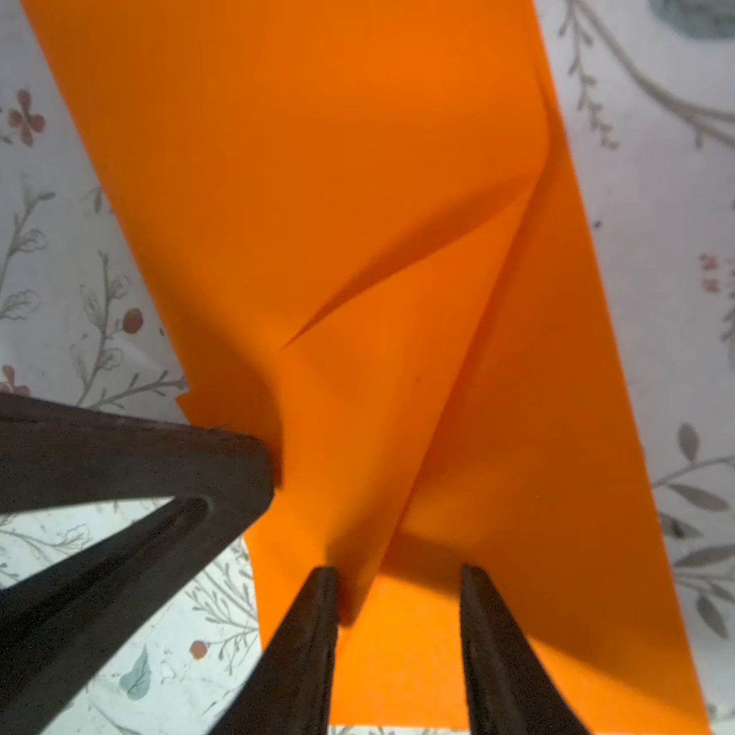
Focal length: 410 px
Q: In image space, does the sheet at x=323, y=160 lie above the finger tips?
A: Yes.
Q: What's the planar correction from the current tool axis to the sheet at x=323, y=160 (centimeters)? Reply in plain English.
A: In the gripper's frame, pointing the fingers straight at the sheet at x=323, y=160 calls for a shift of 1.5 centimeters left and 8.3 centimeters up.
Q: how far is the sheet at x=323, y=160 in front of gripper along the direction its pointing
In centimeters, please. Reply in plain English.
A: In the pointing direction, the distance still to close between the jaws and the sheet at x=323, y=160 is 3.2 centimeters.
